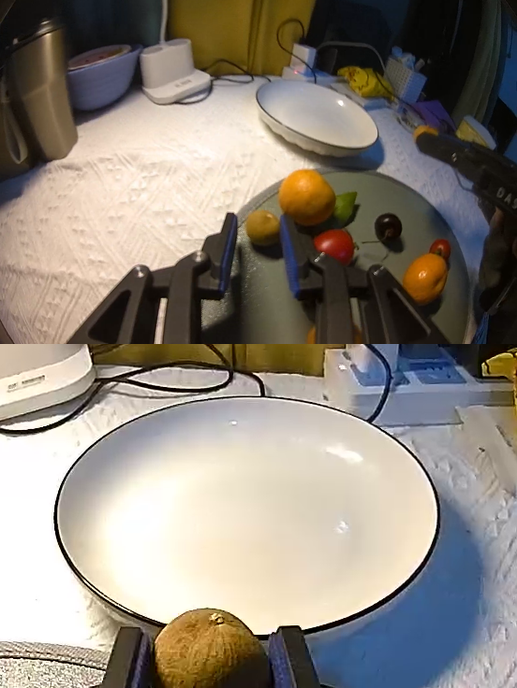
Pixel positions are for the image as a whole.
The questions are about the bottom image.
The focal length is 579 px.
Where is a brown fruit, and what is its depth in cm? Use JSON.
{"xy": [212, 668], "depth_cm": 10.6}
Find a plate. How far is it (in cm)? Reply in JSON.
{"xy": [123, 452], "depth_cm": 31.1}
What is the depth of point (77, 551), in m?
0.248
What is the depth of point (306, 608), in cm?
23.9
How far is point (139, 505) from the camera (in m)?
0.298
